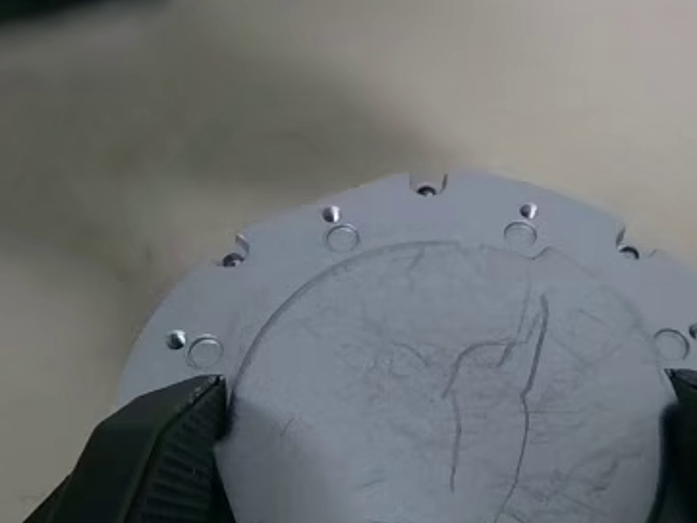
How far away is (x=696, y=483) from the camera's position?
87 millimetres

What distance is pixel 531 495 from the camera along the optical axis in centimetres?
8.7

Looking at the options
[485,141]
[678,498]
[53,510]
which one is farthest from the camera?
[485,141]

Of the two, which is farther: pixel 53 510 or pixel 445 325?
pixel 445 325

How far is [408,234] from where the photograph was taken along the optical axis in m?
0.109

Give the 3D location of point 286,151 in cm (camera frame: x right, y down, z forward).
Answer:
(-1.3, -2.3, 16.3)

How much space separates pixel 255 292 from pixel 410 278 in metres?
0.021

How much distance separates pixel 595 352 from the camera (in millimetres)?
97

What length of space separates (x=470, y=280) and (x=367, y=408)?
23mm

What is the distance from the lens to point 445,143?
0.535 feet

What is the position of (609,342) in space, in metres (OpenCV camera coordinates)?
(0.034, 0.011, 0.097)

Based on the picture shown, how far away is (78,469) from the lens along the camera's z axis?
0.070 m

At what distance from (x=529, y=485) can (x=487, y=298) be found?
2.5 cm

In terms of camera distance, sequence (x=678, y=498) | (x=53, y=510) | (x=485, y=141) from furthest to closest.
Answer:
(x=485, y=141) → (x=678, y=498) → (x=53, y=510)

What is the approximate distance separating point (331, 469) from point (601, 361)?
37 millimetres

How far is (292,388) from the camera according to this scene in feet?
0.313

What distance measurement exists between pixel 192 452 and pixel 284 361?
0.019m

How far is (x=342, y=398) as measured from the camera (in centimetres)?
9.4

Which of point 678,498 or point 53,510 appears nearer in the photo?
point 53,510

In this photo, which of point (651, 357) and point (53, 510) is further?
point (651, 357)

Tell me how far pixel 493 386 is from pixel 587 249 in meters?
0.027

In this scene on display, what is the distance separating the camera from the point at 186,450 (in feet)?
0.264

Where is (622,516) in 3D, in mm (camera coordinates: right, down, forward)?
(32, 30, 86)
